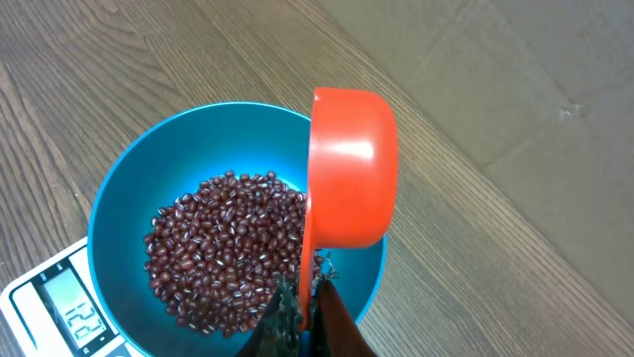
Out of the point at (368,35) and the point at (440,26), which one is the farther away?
the point at (368,35)
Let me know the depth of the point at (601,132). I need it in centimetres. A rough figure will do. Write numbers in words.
twenty-nine centimetres
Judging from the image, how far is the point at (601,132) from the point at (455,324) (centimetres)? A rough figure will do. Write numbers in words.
twenty-two centimetres
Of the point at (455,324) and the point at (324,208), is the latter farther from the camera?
no
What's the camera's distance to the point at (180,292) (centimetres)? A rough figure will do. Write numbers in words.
twenty centimetres
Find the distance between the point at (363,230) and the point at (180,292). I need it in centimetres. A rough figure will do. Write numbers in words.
fifteen centimetres
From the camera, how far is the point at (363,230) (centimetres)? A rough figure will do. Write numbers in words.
ten centimetres
